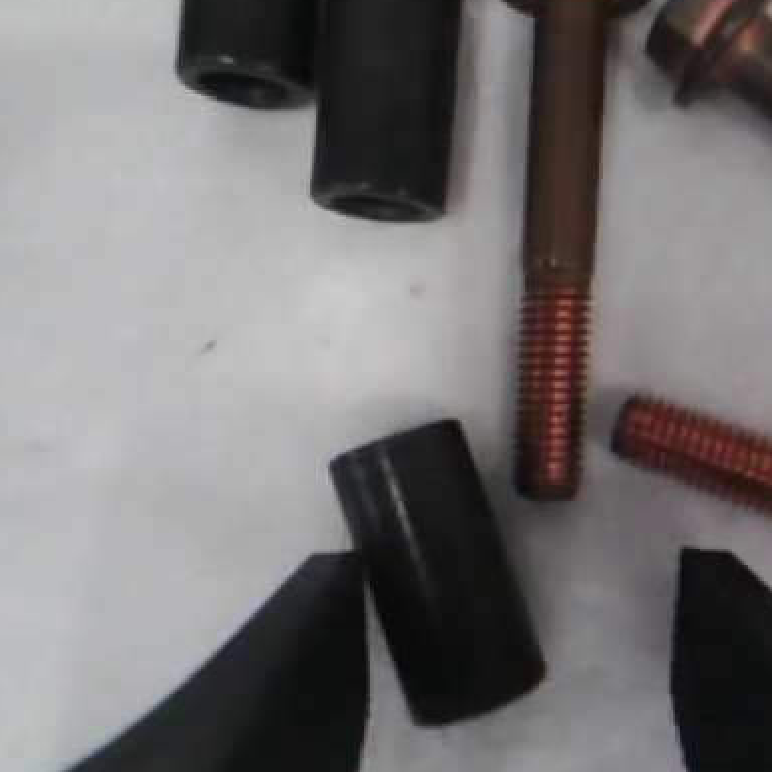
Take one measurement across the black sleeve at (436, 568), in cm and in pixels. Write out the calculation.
True size ≈ 3.4 cm
Edge pixels: (392, 437), (486, 713)
Apparent size = √((486 - 392)² + (713 - 437)²) = 292 px
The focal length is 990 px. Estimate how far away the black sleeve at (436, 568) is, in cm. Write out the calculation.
Distance from the camera = focal length · true size / apparent size = 990 · 3.4 / 292 = 11.5 cm
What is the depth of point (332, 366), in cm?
14.1
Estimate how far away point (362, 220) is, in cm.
14.2
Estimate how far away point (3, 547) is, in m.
0.14
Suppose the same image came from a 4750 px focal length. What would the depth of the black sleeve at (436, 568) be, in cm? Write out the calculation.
Distance from the camera = focal length · true size / apparent size = 4750 · 3.4 / 292 = 55.3 cm
